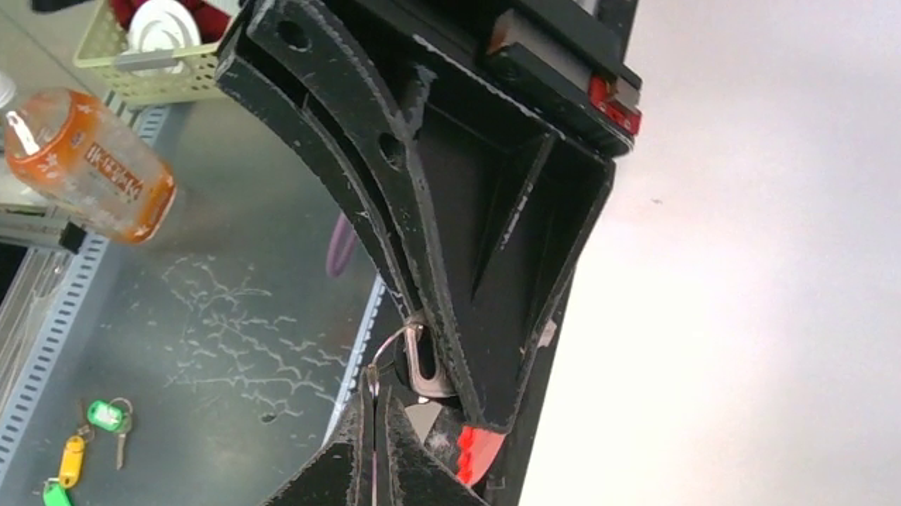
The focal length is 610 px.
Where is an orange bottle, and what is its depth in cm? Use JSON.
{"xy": [92, 161], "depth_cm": 55.5}
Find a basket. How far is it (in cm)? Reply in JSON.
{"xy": [148, 62], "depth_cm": 63.2}
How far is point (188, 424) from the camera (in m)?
0.553
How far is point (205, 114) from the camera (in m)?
0.696
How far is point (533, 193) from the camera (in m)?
0.169
